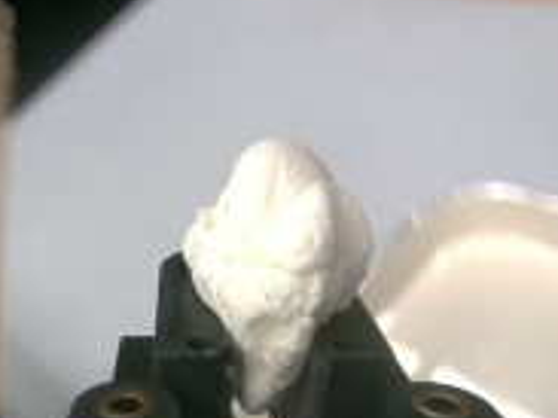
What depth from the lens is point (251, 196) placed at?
0.302 feet

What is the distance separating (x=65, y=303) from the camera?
317 millimetres

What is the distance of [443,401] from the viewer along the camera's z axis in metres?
0.075

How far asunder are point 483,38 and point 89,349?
0.786 feet

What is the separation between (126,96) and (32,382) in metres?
0.212

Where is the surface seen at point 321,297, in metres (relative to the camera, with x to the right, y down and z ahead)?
(0.005, 0.011, 0.086)

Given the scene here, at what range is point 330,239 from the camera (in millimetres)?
86

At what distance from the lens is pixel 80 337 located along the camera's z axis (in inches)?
11.73

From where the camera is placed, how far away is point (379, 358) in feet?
0.256

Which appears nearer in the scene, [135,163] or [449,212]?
[449,212]

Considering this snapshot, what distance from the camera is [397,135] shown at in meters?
0.319

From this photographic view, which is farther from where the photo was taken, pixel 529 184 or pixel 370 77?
pixel 370 77

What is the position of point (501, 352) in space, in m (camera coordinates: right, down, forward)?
(0.072, 0.048, 0.227)

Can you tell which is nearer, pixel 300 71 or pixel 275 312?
pixel 275 312

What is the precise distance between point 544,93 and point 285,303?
0.253 meters

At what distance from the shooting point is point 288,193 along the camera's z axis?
9.1 centimetres

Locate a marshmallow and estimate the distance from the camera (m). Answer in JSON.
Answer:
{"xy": [282, 282], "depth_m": 0.085}

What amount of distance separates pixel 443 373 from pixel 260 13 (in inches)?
11.33
